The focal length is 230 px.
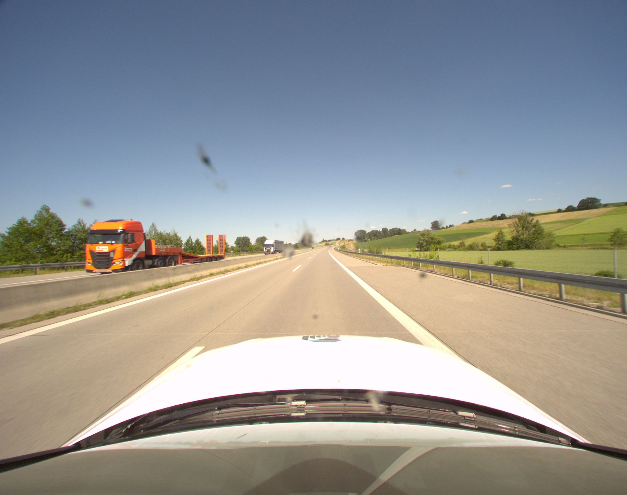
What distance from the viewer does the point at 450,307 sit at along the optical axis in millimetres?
5851

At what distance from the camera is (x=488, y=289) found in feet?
26.8

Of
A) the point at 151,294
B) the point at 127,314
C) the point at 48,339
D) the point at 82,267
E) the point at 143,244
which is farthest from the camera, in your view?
the point at 82,267

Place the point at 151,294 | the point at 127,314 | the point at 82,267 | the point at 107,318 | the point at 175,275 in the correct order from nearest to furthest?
the point at 107,318
the point at 127,314
the point at 151,294
the point at 175,275
the point at 82,267

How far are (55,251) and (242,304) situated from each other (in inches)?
1030

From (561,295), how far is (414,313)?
4.62 m

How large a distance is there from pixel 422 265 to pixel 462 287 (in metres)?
9.09

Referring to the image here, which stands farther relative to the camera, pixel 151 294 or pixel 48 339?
pixel 151 294

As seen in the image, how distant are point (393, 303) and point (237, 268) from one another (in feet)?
45.9

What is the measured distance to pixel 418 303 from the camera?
6.26 m

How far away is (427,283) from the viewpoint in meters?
9.83

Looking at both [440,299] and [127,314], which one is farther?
[440,299]

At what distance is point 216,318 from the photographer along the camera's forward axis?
5.16 m

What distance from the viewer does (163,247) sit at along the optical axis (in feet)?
64.8

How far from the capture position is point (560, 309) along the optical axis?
552cm

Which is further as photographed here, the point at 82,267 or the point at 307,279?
the point at 82,267

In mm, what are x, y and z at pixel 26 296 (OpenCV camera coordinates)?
(-6665, 1149, 5363)

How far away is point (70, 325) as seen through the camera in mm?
4908

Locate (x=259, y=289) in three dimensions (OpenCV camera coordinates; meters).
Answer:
(-2.18, 1.63, 8.82)

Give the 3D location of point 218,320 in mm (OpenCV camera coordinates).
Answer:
(-2160, 1586, 5096)

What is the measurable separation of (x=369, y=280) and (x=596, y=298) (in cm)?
686

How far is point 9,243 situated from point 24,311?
2316cm

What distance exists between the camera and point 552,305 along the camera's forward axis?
19.3ft
